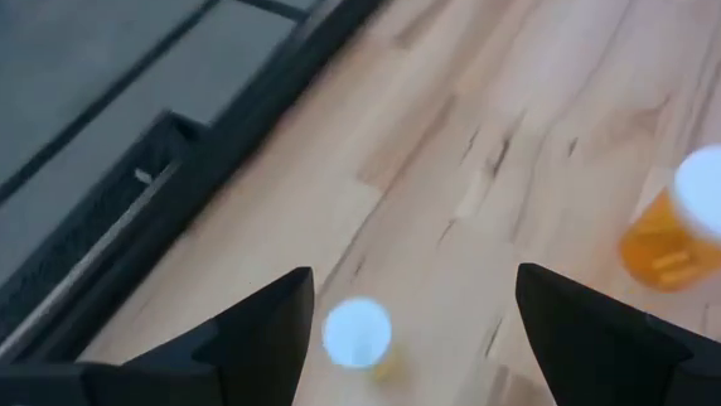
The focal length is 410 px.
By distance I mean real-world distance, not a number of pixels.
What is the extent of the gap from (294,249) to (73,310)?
0.125m

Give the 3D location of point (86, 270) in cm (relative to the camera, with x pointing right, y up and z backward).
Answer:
(-15.7, -3.9, -23.8)

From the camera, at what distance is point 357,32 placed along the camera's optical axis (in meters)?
0.330

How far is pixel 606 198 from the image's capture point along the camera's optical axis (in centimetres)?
23.0

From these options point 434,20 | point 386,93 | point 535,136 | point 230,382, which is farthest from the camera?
point 434,20

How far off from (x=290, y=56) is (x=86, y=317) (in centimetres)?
21.1

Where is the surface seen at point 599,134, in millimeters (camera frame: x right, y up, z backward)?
(151, 44, -252)

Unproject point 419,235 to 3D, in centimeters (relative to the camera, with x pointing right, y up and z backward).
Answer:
(3.4, -1.9, -23.6)

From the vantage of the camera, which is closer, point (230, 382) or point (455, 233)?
point (230, 382)

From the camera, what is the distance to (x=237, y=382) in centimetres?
6.4

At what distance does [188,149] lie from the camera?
0.270m

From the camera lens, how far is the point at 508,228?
0.753 ft

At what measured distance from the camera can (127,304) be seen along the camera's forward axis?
24.0cm

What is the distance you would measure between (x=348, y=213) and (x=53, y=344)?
0.174 m

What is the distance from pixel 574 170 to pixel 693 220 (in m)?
0.094

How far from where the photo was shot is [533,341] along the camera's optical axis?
0.094 meters

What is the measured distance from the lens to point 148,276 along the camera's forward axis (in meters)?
0.247

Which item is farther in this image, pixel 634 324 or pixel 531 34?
pixel 531 34

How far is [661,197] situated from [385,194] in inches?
5.56

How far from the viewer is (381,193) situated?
25.3 centimetres

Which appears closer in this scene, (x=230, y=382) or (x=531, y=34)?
(x=230, y=382)

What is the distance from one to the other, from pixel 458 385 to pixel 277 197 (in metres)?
0.152

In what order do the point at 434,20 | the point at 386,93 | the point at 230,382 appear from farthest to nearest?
the point at 434,20 > the point at 386,93 > the point at 230,382
